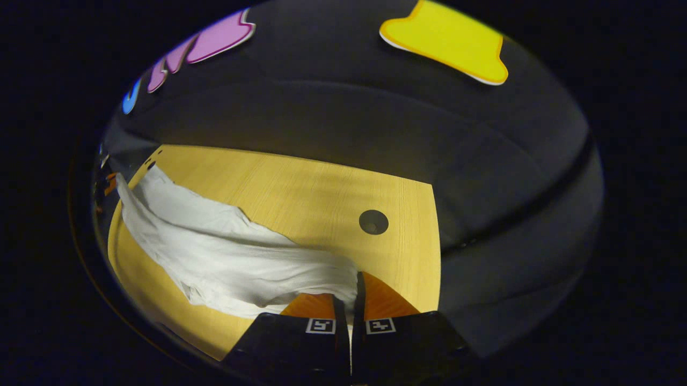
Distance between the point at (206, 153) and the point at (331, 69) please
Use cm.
47.3

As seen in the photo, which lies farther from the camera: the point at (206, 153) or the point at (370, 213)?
point at (206, 153)

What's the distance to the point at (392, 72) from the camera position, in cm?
14.7

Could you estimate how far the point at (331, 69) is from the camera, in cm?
15.8

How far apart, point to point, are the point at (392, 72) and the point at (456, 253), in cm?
51.7

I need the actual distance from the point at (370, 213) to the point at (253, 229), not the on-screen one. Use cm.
21.9

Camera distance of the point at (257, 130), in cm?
30.3

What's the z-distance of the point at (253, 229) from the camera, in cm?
25.7

